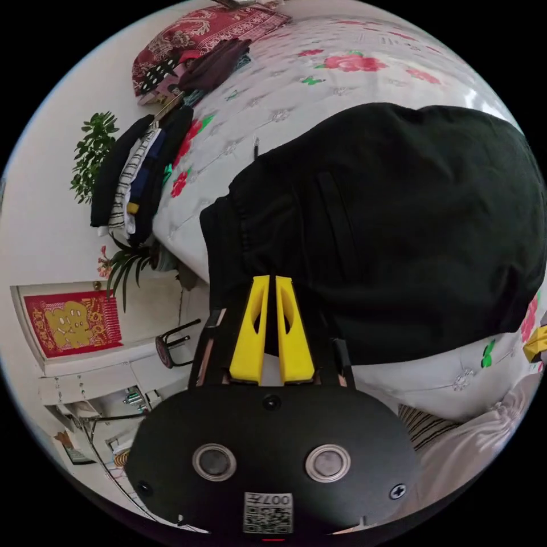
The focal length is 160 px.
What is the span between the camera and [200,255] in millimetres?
241

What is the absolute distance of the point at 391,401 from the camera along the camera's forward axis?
119mm

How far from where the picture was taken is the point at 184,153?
0.972 ft

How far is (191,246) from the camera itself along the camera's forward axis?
250 mm

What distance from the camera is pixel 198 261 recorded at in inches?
9.61
